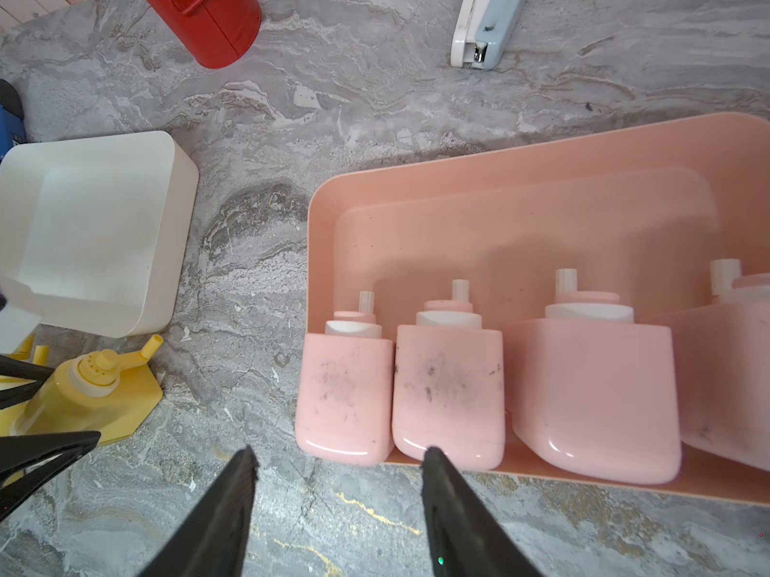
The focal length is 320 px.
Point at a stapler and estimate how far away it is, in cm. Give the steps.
Position in the image: (485, 22)
Edge pixels: (455, 25), (508, 38)
Span in the image = √((508 − 455)² + (38 − 25)²) = 55 px
Real span ≈ 4.0 cm
Distance = focal length × real span / span in the image = 320 × 4.0 / 55 = 23.3 cm
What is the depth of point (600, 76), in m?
0.238
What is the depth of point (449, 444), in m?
0.155
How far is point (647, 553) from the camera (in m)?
0.186
